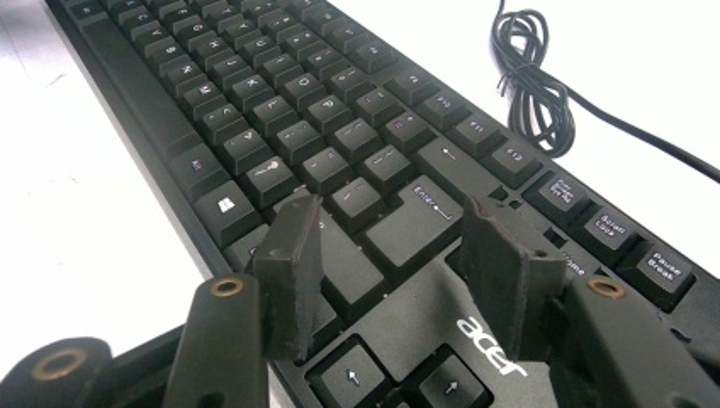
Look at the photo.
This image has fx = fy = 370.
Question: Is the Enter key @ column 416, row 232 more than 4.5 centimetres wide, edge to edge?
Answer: no

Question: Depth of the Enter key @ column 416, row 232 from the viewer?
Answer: 4.9 inches

